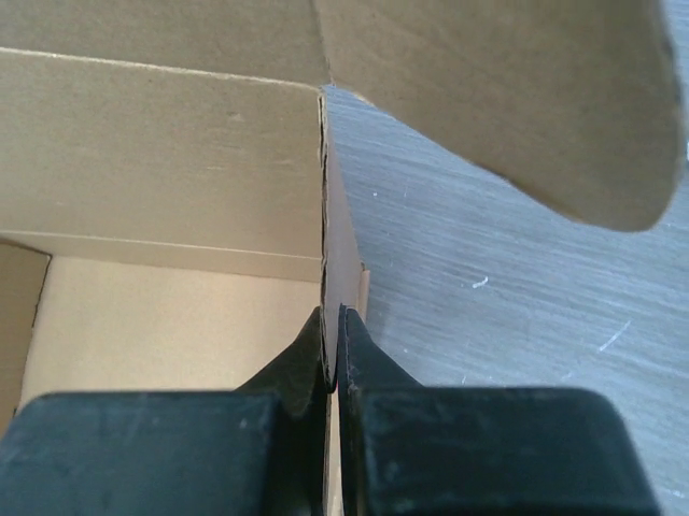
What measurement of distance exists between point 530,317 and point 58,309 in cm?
34.8

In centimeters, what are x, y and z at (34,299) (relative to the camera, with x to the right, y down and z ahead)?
(-23.2, 2.8, 31.9)

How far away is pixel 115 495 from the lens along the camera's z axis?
0.030 m

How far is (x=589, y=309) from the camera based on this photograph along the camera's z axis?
0.285 meters

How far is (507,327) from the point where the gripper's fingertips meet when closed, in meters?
0.186

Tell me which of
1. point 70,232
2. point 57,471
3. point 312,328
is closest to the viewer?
point 57,471

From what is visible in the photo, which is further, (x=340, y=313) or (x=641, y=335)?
(x=641, y=335)

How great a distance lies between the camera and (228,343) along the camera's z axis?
305 millimetres

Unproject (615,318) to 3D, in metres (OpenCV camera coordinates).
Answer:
(0.186, 0.037, 0.281)

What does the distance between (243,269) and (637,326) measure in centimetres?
26.8

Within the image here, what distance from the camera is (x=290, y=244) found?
9.14 inches

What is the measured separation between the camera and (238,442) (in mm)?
33

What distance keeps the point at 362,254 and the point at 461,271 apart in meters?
0.073

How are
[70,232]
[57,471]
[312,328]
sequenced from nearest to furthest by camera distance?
[57,471] → [312,328] → [70,232]

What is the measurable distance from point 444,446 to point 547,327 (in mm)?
290

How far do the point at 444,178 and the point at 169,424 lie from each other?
0.311m

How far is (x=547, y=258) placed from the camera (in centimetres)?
29.6

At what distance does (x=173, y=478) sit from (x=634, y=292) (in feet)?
1.082

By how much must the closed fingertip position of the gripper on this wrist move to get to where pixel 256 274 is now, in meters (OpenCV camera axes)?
(-0.057, -0.009, 0.156)

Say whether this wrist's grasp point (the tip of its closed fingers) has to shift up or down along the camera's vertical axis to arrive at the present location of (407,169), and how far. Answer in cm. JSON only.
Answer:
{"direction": "up", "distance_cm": 9.0}

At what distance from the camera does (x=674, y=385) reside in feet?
0.878

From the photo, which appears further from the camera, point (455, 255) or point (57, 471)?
point (455, 255)

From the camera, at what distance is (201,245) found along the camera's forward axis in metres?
0.255

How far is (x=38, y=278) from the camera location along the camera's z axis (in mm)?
320

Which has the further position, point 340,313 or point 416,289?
point 416,289

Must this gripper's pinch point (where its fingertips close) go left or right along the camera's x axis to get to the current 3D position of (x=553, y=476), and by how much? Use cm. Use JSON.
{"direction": "right", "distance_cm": 1.8}

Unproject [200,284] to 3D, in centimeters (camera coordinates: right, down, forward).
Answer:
(-10.3, 1.6, 31.4)
